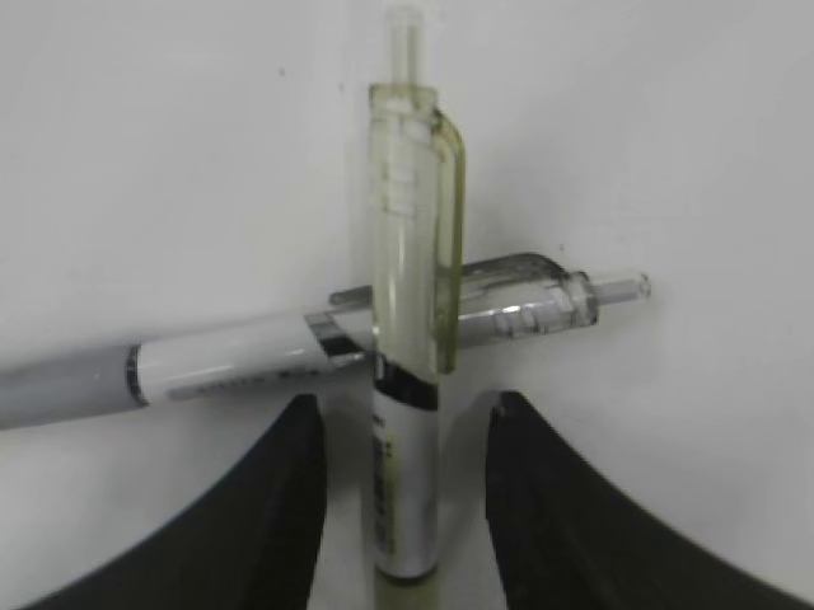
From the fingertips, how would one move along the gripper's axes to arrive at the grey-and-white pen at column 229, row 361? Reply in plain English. 0.031 meters left, 0.014 meters up and 0.003 meters back in the hand's frame.
